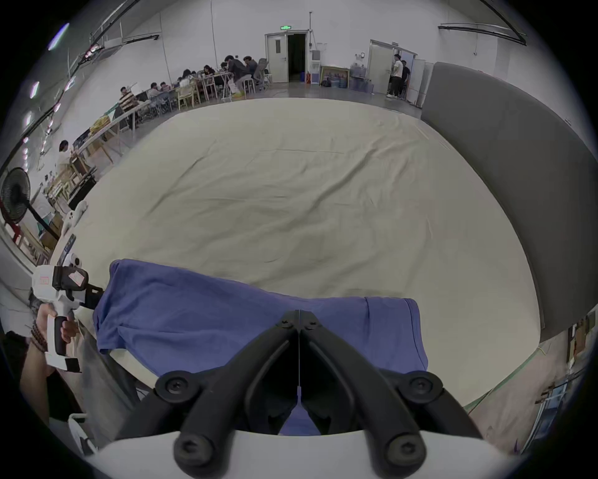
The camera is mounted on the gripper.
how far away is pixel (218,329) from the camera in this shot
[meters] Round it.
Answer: 0.15 m
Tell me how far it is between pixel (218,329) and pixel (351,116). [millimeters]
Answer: 942 mm
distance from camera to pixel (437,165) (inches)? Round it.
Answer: 19 in
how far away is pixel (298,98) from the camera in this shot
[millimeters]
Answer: 934 mm
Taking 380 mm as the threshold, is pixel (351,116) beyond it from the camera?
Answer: yes
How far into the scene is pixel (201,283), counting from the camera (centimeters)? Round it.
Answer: 23 cm
